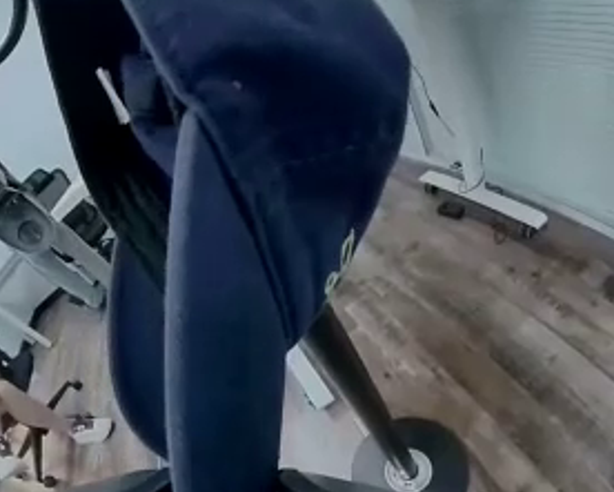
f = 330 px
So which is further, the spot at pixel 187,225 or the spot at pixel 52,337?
spot at pixel 52,337
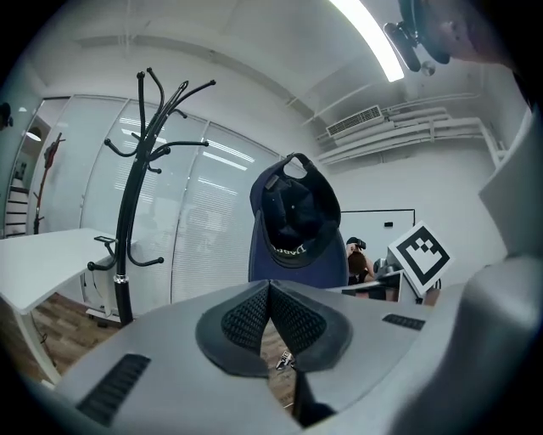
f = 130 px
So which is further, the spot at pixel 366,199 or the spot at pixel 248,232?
spot at pixel 366,199
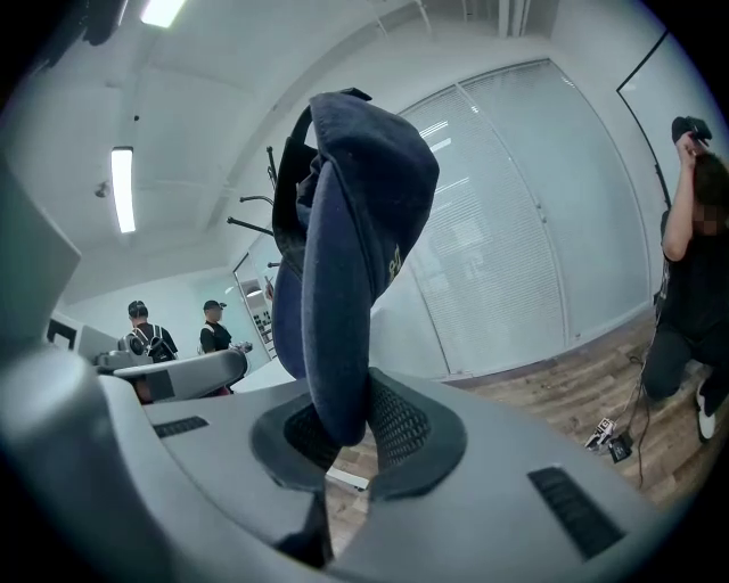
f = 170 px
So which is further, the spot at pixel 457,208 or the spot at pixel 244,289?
spot at pixel 244,289
